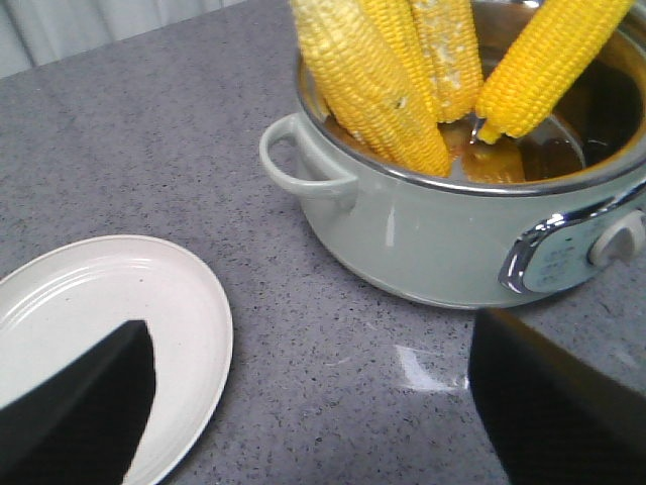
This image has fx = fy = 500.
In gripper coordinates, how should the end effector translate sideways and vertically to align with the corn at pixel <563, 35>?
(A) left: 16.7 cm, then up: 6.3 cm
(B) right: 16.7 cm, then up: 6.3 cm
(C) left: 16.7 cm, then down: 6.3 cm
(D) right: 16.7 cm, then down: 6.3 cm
(B)
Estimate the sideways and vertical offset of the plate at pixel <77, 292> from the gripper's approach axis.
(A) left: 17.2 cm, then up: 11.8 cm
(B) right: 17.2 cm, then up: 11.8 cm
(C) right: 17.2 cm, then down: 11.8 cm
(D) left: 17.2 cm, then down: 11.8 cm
(D)
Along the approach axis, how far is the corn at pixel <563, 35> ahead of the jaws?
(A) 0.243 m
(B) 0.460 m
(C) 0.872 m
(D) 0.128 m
(A)
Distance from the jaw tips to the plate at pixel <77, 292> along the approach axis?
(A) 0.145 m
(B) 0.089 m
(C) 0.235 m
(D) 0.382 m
(C)
